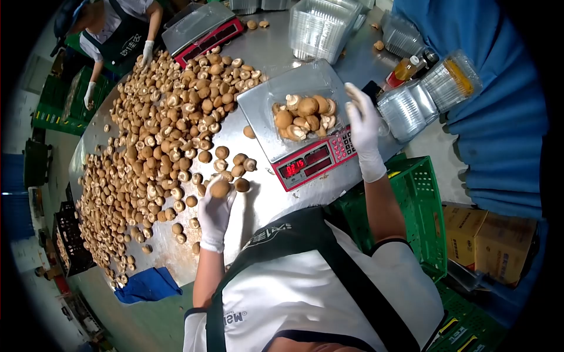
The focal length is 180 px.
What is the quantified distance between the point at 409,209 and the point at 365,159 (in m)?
0.601

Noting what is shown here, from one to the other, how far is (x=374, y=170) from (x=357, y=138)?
7.4 cm

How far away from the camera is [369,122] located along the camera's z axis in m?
0.297

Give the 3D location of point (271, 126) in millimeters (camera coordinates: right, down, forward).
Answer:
(-20, -128, 454)

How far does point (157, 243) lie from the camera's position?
0.575 metres

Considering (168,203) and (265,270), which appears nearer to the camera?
(265,270)

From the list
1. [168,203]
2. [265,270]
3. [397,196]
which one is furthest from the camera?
[397,196]

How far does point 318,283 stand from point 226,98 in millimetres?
553

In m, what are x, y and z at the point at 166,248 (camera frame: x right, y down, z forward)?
(-0.451, 0.289, 0.575)

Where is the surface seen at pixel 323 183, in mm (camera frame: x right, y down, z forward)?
(138, 22, 551)

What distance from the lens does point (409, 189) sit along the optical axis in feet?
2.202

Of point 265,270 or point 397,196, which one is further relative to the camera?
point 397,196

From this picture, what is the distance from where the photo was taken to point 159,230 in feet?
1.882

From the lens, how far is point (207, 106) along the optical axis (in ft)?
1.745

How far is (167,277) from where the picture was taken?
1.839ft

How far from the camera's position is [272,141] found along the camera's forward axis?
1.497 feet

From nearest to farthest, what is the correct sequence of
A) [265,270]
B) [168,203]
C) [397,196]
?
1. [265,270]
2. [168,203]
3. [397,196]

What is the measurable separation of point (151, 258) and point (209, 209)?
51.1 cm

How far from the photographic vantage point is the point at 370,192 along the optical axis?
0.351 m

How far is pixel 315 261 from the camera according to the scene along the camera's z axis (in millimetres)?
234

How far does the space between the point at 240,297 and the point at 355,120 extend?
352mm

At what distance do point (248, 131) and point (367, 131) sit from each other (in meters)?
0.356
